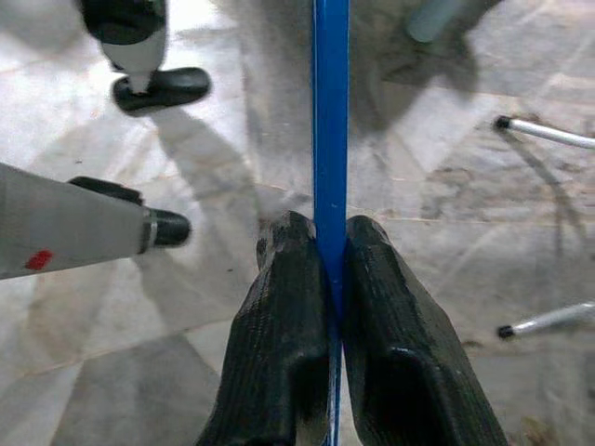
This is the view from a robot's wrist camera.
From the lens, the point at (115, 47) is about 446 mm away.
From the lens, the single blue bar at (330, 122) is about 77 mm away.
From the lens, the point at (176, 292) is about 744 mm away.
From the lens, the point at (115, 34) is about 418 mm away.
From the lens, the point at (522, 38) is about 895 mm away.
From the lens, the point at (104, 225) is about 348 mm away.
